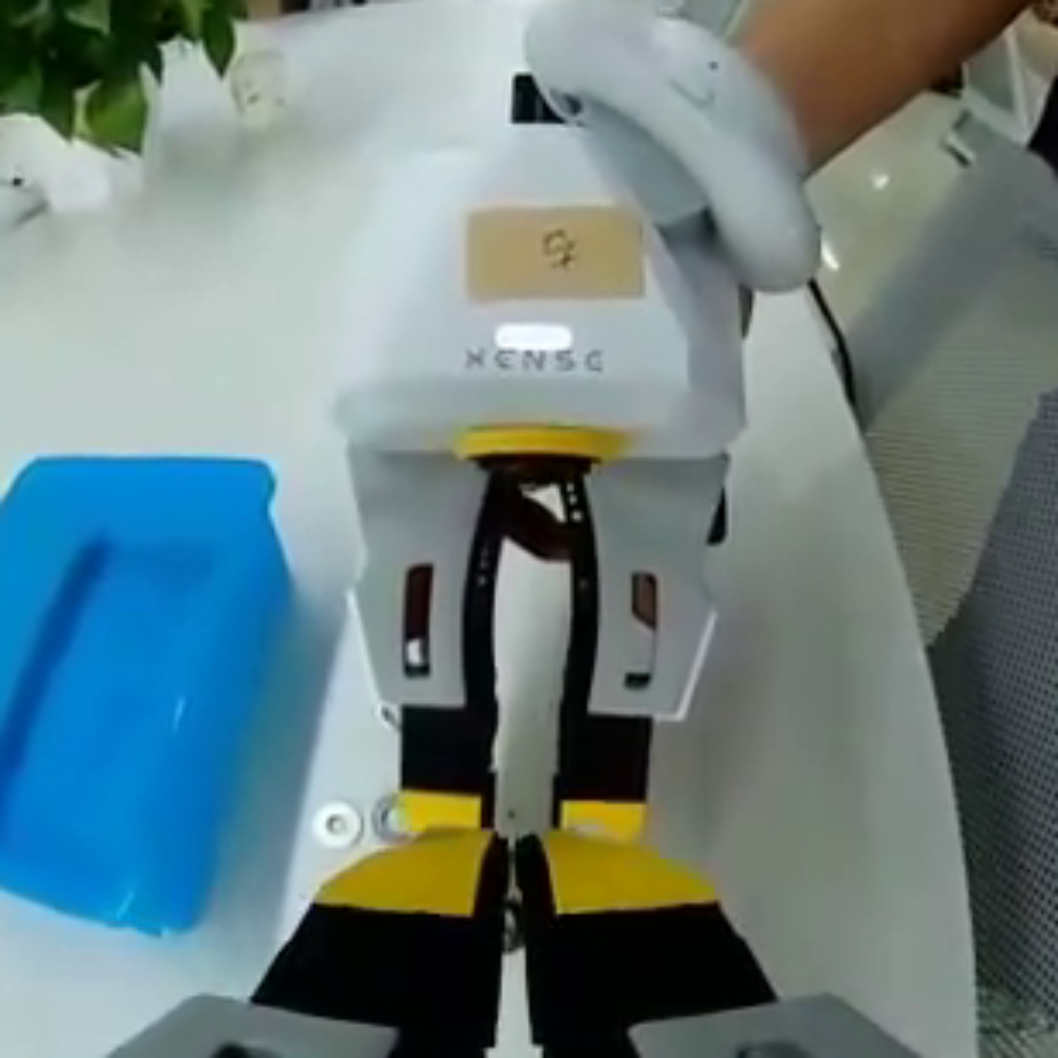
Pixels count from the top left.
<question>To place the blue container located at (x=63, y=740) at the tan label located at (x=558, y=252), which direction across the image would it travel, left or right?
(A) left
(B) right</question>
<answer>B</answer>
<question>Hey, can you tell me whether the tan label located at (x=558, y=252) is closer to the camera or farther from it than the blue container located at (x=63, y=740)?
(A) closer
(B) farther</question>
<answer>A</answer>
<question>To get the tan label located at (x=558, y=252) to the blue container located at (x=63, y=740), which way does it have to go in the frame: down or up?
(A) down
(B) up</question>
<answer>A</answer>
